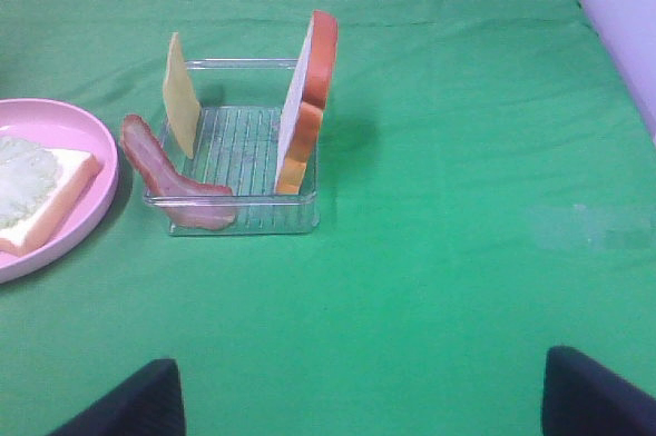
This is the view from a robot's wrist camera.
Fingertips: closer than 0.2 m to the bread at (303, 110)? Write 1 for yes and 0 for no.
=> 0
